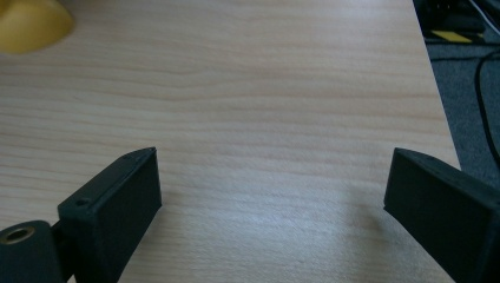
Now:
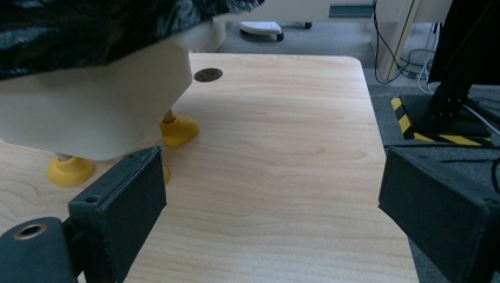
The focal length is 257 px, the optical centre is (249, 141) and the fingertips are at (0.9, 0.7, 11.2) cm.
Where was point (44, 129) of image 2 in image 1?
out of view
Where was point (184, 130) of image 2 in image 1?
out of view
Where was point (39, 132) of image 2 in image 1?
out of view
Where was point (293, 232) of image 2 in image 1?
[267, 93]
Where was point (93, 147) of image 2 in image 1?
out of view
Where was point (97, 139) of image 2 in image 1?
out of view
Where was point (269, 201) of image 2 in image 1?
[232, 52]
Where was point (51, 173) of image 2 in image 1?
out of view
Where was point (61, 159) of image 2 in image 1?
out of view
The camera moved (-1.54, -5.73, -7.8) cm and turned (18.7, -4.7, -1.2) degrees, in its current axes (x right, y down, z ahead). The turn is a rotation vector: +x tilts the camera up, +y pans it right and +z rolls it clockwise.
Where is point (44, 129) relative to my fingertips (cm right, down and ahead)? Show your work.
Match in image 1: out of view, so can't triangulate
Estimated depth ≈ 18.9 cm
Right of the camera ≈ -15.3 cm
Down from the camera ≈ -0.9 cm
Offset = (right, down, depth) − fingertips = (-15.3, -0.9, 18.9) − (0.9, 0.7, 11.2) = (-16.2, -1.6, 7.7) cm
Between the fingers? no
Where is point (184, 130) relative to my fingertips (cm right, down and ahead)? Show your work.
Match in image 1: out of view, so can't triangulate
Estimated depth ≈ 30.7 cm
Right of the camera = (x − centre x) × depth ÷ focal length = (184 − 249) × 30.7 ÷ 257 = -7.8 cm
Down from the camera = (y − centre y) × depth ÷ focal length = (130 − 141) × 30.7 ÷ 257 = -1.3 cm
Offset = (right, down, depth) − fingertips = (-7.8, -1.3, 30.7) − (0.9, 0.7, 11.2) = (-8.7, -2.0, 19.5) cm
Between the fingers? no
